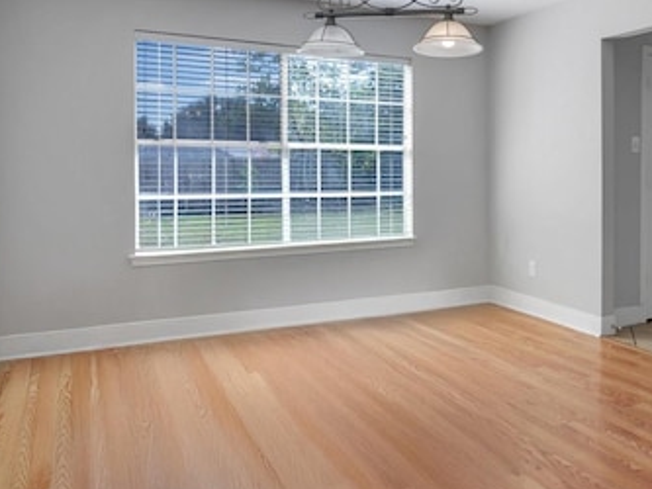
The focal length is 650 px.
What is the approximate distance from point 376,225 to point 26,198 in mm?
2543

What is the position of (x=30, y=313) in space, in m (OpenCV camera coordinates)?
(-1.86, 0.42, 4.53)

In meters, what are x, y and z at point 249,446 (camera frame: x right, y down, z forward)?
(-0.32, 0.88, 3.02)

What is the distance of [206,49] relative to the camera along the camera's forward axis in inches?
188

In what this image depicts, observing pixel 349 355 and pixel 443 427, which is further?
pixel 349 355

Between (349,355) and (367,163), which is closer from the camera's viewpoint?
(349,355)

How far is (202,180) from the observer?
485 centimetres

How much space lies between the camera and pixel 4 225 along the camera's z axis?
4409mm

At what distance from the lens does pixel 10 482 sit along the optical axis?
112 inches

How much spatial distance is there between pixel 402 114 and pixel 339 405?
2.83m

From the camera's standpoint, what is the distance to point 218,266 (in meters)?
4.92

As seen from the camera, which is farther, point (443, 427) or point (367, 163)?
point (367, 163)

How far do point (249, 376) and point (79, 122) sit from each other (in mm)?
2046

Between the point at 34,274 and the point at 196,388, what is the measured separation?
147cm

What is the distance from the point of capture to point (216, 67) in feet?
15.8

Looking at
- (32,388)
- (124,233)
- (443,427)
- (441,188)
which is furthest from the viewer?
(441,188)

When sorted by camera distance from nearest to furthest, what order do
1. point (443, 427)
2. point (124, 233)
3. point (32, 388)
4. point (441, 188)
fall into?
point (443, 427) → point (32, 388) → point (124, 233) → point (441, 188)

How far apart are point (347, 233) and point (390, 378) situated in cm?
176

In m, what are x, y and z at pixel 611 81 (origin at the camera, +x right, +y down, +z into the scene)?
(2.08, -1.19, 4.40)

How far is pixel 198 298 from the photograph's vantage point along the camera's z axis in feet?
16.1

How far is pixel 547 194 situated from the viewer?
198 inches

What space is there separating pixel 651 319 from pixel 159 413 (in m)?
3.68

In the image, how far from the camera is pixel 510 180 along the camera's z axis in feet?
17.9
